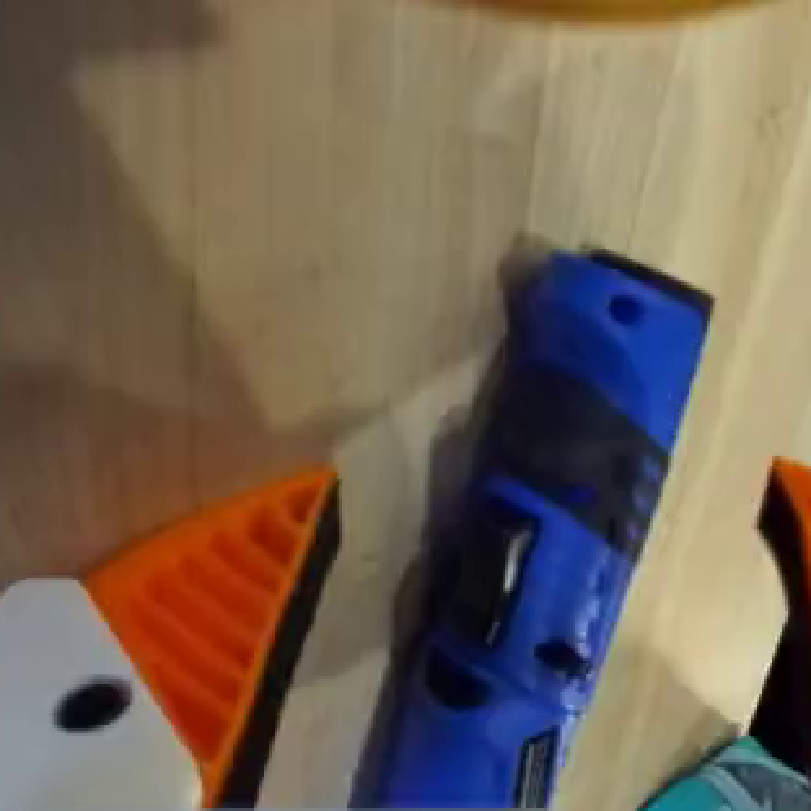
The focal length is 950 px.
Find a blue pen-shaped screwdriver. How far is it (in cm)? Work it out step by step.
Position in the image: (542, 560)
Edge pixels: (462, 520), (633, 570)
Span in the image = √((633 - 462)² + (570 - 520)²) = 178 px
Actual span ≈ 4.0 cm
Distance from the camera = focal length × actual span / span in the image = 950 × 4.0 / 178 = 21.3 cm
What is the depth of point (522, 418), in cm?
19.6
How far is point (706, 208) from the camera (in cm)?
23.5
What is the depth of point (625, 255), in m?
0.22
